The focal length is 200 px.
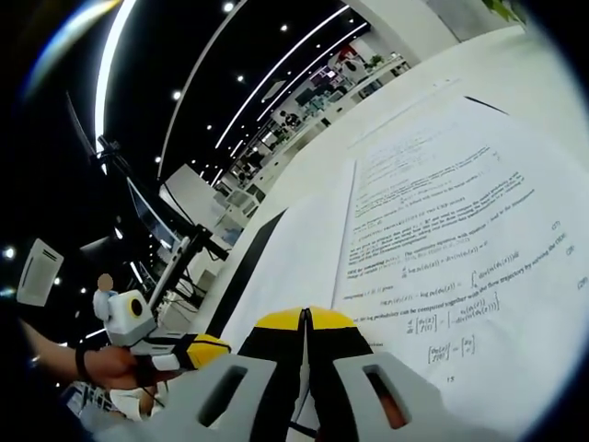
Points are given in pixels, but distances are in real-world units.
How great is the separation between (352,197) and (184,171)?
5.21 metres

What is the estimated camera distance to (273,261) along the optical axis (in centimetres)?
26.1

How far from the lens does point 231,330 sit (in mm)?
214

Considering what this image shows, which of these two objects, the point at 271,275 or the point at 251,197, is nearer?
the point at 271,275

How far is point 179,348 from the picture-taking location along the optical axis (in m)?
0.16

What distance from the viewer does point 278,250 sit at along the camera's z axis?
0.28 metres

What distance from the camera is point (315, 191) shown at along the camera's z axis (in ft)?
1.07

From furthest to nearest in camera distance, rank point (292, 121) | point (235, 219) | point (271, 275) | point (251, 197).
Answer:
1. point (292, 121)
2. point (235, 219)
3. point (251, 197)
4. point (271, 275)

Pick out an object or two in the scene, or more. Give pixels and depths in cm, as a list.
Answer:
- printed page [433, 250]: 8.7 cm

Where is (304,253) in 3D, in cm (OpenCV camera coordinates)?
(0.3, 2.9, 20.3)

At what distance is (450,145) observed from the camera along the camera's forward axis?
0.396 feet

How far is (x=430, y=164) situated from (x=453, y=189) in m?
0.04

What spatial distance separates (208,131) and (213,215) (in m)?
2.28

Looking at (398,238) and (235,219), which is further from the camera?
(235,219)

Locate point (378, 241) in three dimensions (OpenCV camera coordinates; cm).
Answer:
(5.3, 1.1, 12.7)

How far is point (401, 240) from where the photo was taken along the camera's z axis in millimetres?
110

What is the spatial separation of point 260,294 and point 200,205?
176.79 inches

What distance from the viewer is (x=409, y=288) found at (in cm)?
8.5
